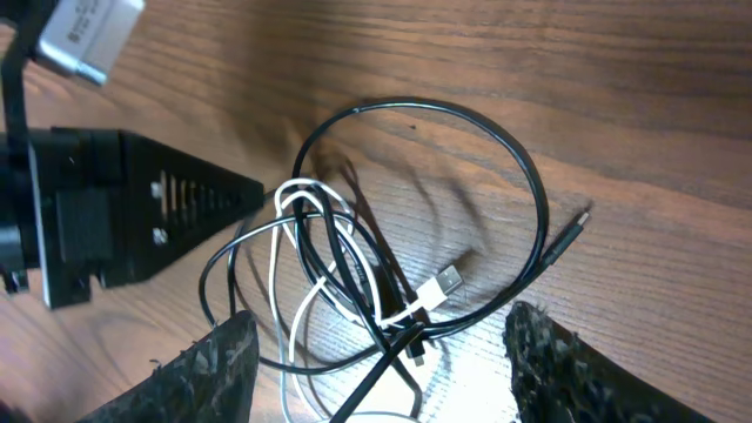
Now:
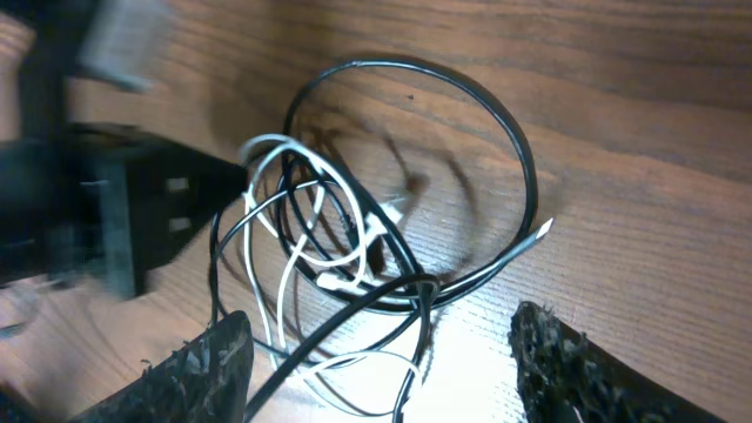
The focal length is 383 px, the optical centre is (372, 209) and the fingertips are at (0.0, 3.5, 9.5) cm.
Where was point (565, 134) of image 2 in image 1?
[563, 161]
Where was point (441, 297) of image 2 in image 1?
[451, 324]
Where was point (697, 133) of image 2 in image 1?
[690, 159]
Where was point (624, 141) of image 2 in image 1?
[620, 168]
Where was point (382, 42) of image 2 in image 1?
[384, 75]
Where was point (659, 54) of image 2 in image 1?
[649, 84]
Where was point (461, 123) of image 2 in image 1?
[461, 152]
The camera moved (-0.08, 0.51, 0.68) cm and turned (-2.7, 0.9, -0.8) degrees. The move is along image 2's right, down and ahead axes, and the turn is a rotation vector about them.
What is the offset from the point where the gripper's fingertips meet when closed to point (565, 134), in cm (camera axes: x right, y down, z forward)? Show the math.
Same point in image 1: (563, 161)
Lens distortion: small
Corrected for the turn = (563, 161) rotated by (2.7, -0.9, 0.8) degrees = (558, 146)
Shift in y = 146 − 134 = 12 px
Pixels from centre = 146 − 209 = -63 px
Depth = (focal length × move down − pixels from centre × move ahead) / shift = (383 × 0.51 − (-63) × 0.68) / 12 = (195.33 − (-42.84)) / 12 = 238.17 / 12 = 19.8 cm
Right of the camera = (x − centre x) × depth / focal length = (565 − 372) × 19.8 / 383 = 10.0 cm
Down from the camera = (y − centre y) × depth / focal length = (134 − 209) × 19.8 / 383 = -3.9 cm
Offset = (right, down, depth) − fingertips = (10.0, -3.9, 19.8) − (0.0, 3.5, 9.5) = (10.0, -7.4, 10.3) cm
Would the fingertips close on that exact spot? no
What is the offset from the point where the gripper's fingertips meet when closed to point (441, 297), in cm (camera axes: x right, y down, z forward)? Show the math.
Same point in image 1: (451, 324)
Lens distortion: small
Corrected for the turn = (451, 324) rotated by (2.7, -0.9, 0.8) degrees = (442, 305)
Shift in y = 305 − 297 = 8 px, too small to triangulate
Depth ≈ 22.1 cm
Right of the camera = (x − centre x) × depth / focal length = (441 − 372) × 22.1 / 383 = 4.0 cm
Down from the camera = (y − centre y) × depth / focal length = (297 − 209) × 22.1 / 383 = 5.1 cm
Offset = (right, down, depth) − fingertips = (4.0, 5.1, 22.1) − (0.0, 3.5, 9.5) = (4.0, 1.6, 12.6) cm
Would the fingertips close on that exact spot? no
